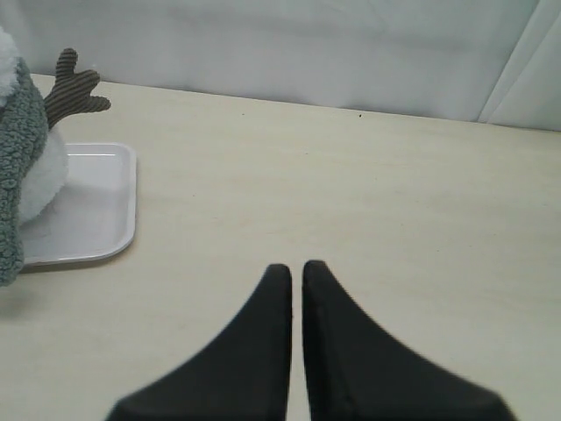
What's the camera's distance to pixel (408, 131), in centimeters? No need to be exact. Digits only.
67
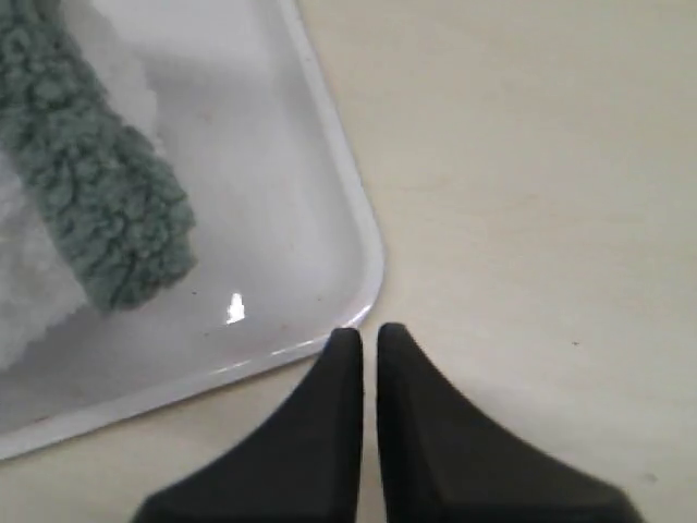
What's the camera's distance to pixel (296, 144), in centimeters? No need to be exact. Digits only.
21
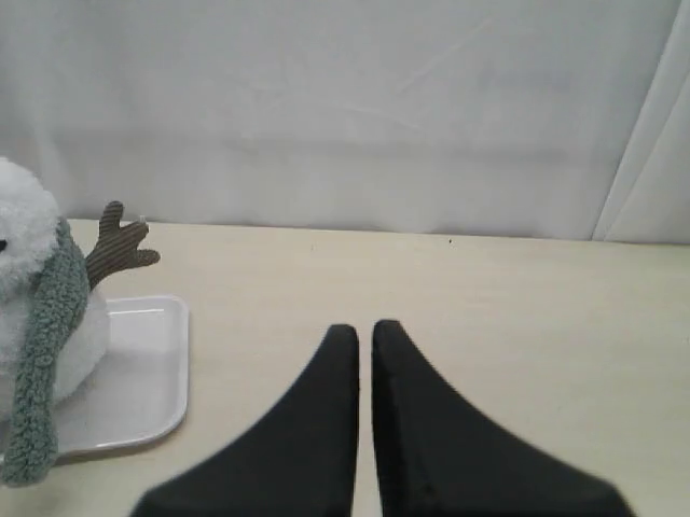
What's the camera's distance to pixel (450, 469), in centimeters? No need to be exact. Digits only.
6
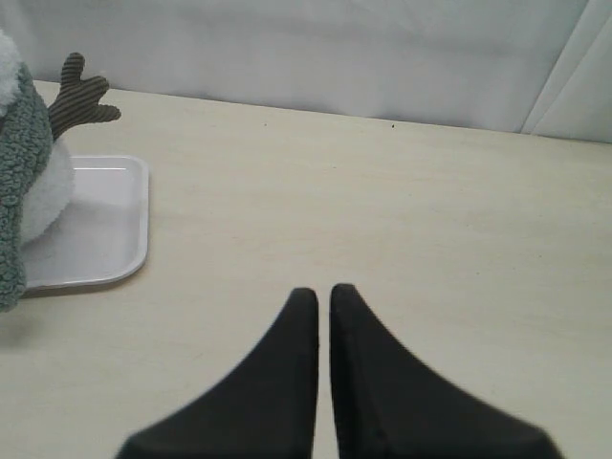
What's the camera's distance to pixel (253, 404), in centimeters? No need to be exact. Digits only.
6
